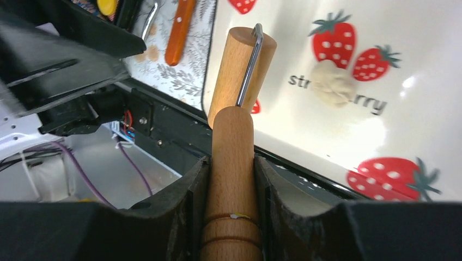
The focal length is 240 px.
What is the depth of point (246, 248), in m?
0.097
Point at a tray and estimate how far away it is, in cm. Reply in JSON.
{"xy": [381, 143], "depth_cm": 25.7}
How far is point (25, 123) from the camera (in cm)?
37.0
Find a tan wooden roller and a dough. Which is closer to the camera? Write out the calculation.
Tan wooden roller: at (239, 45), depth ≈ 17.4 cm
Dough: at (334, 87), depth ≈ 25.6 cm
Comparison: 17.4 < 25.6
Closer: tan wooden roller
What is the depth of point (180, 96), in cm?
41.0
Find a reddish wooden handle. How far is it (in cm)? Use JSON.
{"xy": [182, 22], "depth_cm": 34.7}
